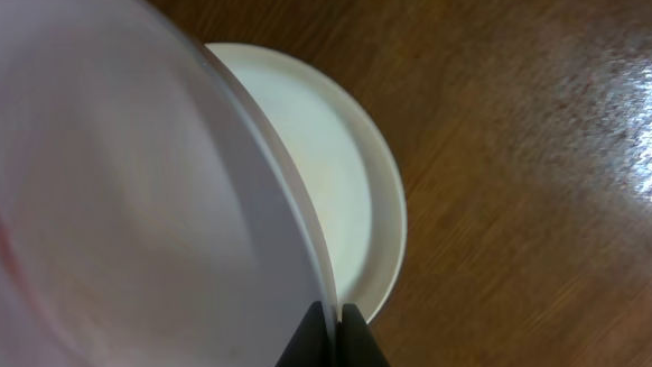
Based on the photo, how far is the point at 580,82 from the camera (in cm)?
18.1

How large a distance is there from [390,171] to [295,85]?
0.223 ft

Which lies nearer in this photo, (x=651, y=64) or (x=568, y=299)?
(x=651, y=64)

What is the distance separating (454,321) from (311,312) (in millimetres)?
166

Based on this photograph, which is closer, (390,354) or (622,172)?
(622,172)

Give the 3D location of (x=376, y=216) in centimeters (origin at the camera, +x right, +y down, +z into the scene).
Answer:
(2.9, 1.9, 20.6)

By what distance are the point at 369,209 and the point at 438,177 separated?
4.2cm

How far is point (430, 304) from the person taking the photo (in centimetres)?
21.8

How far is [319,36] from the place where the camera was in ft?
0.63

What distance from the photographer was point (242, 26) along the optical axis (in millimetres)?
197

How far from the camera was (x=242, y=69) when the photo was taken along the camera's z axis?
189 millimetres

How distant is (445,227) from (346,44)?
115 millimetres

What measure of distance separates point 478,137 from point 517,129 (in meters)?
0.02

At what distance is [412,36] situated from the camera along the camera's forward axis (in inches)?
7.36

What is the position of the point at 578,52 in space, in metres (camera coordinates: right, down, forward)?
(0.126, -0.066, 0.178)

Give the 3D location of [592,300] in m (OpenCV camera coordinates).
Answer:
(0.154, 0.067, 0.204)

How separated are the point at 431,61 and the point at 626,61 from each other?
0.311 feet

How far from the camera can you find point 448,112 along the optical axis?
19.3 cm

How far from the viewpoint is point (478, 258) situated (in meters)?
0.21

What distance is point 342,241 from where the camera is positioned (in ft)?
0.70
